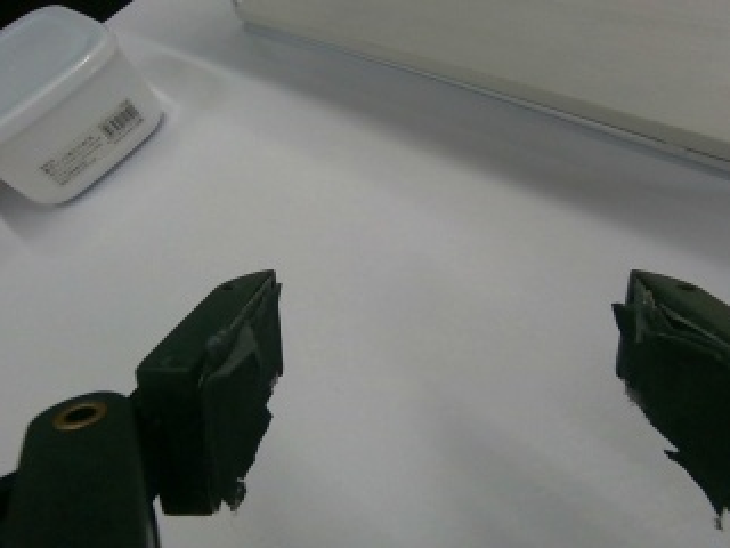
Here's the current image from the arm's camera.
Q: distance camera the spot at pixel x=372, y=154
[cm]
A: 27.4
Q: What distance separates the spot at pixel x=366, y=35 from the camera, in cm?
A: 31.2
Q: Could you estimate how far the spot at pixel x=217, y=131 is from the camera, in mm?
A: 333
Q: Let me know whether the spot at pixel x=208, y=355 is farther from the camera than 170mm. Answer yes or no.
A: No
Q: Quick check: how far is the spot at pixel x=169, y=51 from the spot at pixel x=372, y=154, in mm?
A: 243
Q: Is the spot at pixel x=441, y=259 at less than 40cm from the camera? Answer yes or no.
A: Yes
